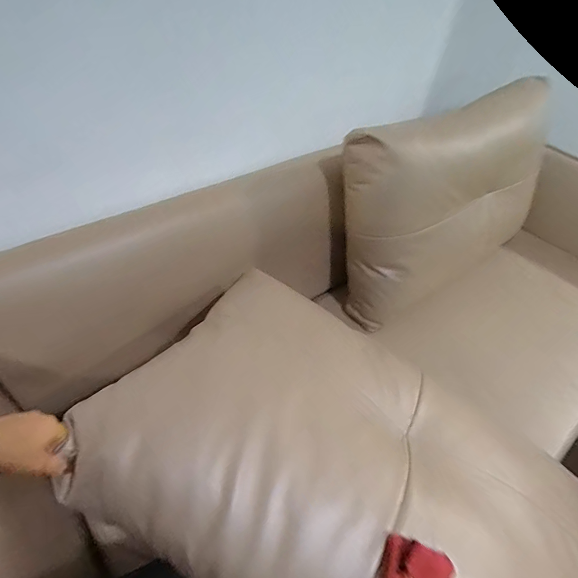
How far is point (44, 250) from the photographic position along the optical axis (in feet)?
2.26

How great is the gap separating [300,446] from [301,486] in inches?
1.86

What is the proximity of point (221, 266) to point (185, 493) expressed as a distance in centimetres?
49.7

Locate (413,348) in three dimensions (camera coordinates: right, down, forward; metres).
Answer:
(0.332, 0.160, 1.013)

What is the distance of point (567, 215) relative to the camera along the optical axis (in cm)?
126.0

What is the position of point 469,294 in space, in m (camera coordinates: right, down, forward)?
(0.515, 0.017, 1.081)

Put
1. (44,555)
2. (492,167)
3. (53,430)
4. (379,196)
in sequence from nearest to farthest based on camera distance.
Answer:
(53,430)
(44,555)
(379,196)
(492,167)

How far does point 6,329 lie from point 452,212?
39.28 inches

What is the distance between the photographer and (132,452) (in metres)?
0.45

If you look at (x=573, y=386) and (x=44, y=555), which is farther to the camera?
(x=573, y=386)

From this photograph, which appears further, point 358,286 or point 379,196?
point 358,286

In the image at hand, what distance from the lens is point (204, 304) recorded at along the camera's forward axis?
2.806ft

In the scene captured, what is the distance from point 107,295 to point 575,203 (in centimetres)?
141.3

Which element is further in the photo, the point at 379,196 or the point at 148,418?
the point at 379,196

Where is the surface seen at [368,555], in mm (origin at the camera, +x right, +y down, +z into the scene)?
(89, 298, 424)

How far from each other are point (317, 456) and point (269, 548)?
0.11 metres

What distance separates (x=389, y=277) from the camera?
101.0 centimetres

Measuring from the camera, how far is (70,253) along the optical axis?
2.315ft

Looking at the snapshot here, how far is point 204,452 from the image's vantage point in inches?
18.10

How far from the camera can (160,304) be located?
2.626 feet

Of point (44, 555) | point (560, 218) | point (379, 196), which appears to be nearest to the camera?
point (44, 555)

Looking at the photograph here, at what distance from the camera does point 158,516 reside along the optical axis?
1.411 ft

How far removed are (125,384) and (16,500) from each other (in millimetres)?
217
